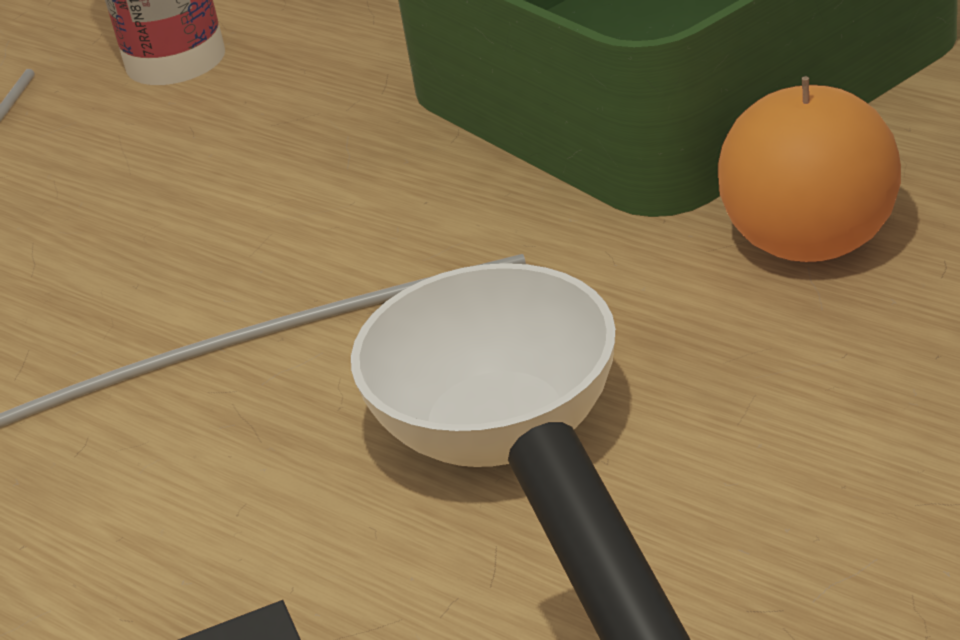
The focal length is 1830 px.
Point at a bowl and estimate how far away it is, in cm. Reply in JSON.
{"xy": [483, 359], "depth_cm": 67.0}
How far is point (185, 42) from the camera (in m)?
0.876
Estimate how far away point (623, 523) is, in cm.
51.1
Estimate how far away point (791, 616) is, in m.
0.560
